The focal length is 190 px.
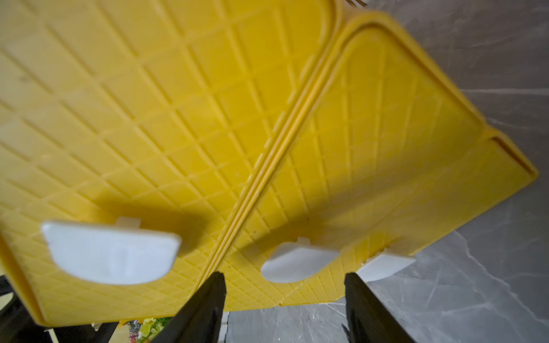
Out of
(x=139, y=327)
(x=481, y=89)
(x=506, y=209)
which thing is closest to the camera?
(x=506, y=209)

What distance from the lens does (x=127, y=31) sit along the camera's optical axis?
3.9 cm

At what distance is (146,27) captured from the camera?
39 mm

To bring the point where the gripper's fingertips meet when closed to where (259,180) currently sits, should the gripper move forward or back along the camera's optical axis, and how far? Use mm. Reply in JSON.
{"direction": "back", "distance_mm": 26}

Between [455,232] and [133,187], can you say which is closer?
[133,187]

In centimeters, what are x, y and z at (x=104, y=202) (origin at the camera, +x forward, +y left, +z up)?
(6.4, 5.8, -1.0)

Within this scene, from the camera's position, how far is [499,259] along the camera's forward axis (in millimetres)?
116

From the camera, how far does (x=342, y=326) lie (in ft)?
0.637

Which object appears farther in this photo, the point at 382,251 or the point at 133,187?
the point at 382,251

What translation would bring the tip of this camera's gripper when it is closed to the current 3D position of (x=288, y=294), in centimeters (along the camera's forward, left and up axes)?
(6.0, -0.6, -4.1)

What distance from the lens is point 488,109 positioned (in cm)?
13.5

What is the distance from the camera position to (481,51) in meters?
0.146

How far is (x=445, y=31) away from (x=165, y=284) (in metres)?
0.283

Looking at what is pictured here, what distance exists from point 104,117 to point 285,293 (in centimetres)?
15.3

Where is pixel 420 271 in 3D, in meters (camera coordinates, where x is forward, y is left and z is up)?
(0.148, -0.108, -0.071)

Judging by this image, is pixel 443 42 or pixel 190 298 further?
pixel 443 42

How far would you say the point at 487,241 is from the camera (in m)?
0.121

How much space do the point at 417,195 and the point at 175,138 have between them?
4.11 inches

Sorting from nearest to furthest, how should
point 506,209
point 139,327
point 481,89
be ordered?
point 506,209
point 481,89
point 139,327

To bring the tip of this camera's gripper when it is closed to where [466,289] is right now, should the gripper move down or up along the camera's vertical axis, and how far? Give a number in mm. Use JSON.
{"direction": "down", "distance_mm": 20}

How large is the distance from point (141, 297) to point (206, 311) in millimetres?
68

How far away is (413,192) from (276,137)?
0.242 ft

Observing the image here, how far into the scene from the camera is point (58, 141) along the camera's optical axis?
0.161 ft

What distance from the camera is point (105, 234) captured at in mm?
61

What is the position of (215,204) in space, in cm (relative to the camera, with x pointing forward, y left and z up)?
(7.4, 2.5, -1.2)

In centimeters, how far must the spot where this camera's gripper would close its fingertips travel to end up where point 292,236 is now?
2.2

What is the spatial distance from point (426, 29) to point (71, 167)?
275 mm
